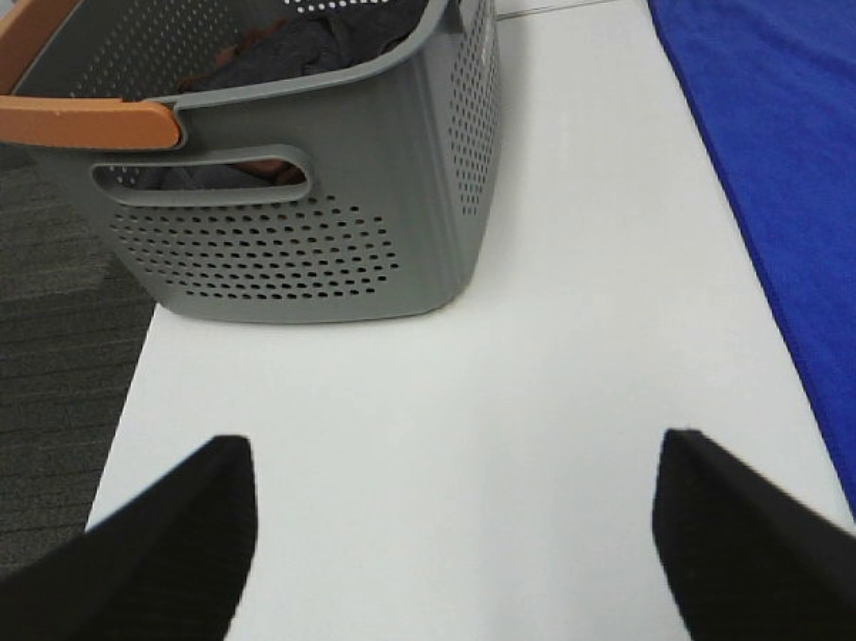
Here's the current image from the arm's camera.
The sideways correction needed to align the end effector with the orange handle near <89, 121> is 16.6cm to the left.
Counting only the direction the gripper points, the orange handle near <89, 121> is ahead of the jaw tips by 23.9cm.
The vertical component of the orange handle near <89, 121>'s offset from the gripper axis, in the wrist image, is 3.2cm up.
